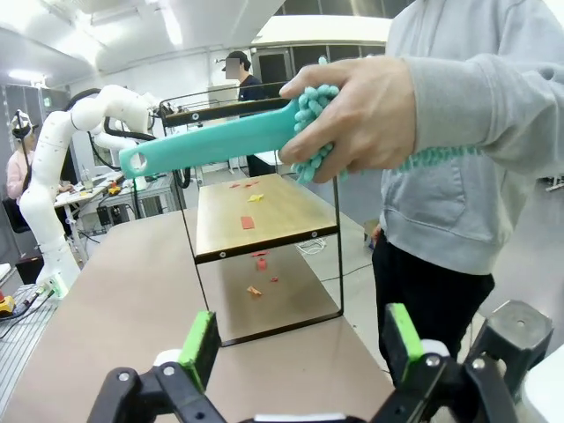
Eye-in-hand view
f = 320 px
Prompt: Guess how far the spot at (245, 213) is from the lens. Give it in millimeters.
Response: 541 millimeters

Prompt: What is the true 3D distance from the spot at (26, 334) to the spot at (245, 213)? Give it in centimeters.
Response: 82.6 centimeters

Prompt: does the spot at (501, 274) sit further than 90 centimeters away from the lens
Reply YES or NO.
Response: YES

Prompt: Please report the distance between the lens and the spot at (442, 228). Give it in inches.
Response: 21.0 inches

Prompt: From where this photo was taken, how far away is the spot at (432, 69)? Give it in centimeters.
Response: 21.3 centimeters

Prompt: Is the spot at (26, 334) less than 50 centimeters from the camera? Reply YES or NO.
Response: NO

